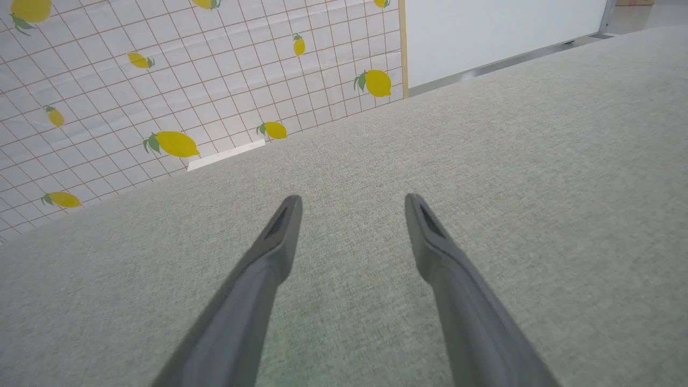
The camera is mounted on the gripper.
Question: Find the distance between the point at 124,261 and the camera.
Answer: 166 mm

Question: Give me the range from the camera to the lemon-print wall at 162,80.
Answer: 592 mm

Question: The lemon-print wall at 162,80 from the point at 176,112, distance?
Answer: 77 mm

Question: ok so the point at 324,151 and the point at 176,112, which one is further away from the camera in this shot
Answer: the point at 176,112

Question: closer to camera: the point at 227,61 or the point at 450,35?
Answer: the point at 227,61

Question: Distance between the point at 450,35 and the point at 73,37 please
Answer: 1073 mm

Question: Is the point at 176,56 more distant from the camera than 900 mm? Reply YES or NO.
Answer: NO

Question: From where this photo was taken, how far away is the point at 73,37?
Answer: 492 mm

